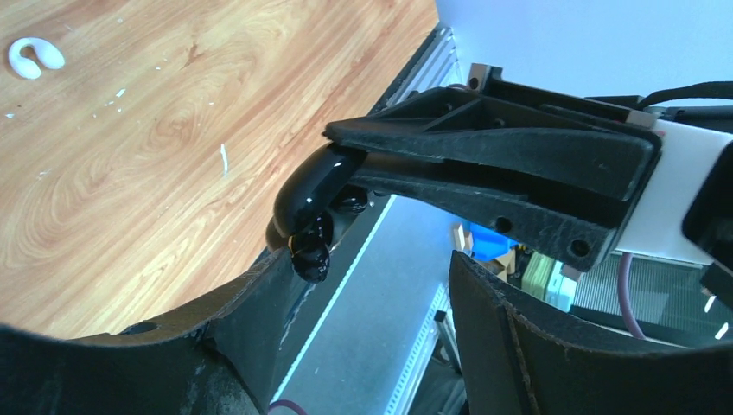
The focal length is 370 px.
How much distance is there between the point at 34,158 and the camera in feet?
0.833

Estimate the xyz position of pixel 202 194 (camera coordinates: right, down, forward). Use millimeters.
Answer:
(-166, -17, 363)

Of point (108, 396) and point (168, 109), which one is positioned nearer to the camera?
point (108, 396)

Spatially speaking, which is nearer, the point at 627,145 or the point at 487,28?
the point at 627,145

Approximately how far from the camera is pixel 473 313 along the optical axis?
0.110 m

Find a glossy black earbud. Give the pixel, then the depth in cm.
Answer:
[310,252], 14.9 cm

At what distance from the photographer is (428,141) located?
14.9 cm

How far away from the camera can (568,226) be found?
0.506ft

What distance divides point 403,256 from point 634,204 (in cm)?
59.2

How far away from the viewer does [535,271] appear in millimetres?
3850

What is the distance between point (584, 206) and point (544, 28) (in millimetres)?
684

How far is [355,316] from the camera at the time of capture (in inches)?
24.24

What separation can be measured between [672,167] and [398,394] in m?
0.773

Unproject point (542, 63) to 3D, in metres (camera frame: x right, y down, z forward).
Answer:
(0.342, -0.298, 0.750)

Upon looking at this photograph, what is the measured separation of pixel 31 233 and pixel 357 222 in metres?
0.389

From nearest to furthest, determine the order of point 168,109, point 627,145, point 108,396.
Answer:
point 108,396 → point 627,145 → point 168,109

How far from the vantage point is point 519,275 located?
154.18 inches

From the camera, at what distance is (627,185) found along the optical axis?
5.51 inches
